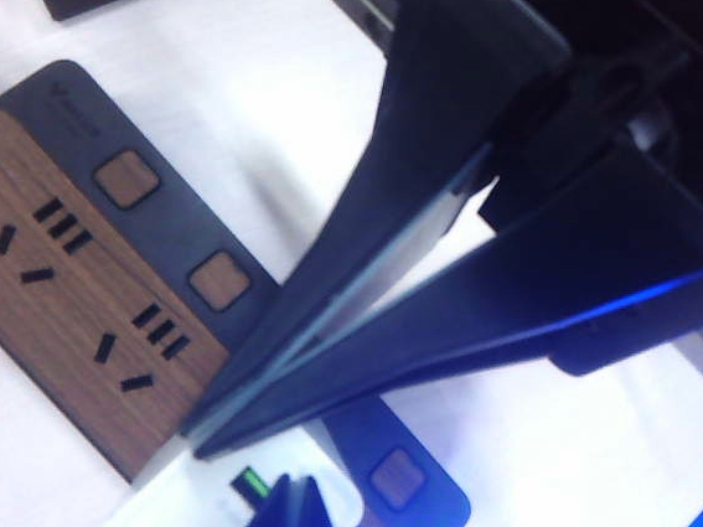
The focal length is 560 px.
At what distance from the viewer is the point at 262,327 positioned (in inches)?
3.46

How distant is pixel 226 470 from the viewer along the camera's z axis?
98 millimetres

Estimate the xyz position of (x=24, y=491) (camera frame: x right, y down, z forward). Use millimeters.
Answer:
(-106, 74, 184)

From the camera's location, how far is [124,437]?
6.45 inches

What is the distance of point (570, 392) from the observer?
23.0 centimetres

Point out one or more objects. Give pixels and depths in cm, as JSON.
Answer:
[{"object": "strip", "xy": [57, 284], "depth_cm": 16.4}, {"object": "charger", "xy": [161, 512], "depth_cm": 9.5}]

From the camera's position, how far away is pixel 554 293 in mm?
85

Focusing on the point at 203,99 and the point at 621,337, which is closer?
the point at 621,337

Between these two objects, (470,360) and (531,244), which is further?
(470,360)

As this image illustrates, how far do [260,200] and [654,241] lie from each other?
5.97 inches

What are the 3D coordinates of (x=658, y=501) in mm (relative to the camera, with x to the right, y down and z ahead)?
(127, 98, 234)

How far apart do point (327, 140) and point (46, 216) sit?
0.102 meters

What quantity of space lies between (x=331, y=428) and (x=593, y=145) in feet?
0.393

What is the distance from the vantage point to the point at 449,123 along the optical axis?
92 mm

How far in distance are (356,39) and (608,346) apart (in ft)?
0.536

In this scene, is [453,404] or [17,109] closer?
[17,109]

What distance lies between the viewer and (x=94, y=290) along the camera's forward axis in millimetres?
166

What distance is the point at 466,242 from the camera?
226mm
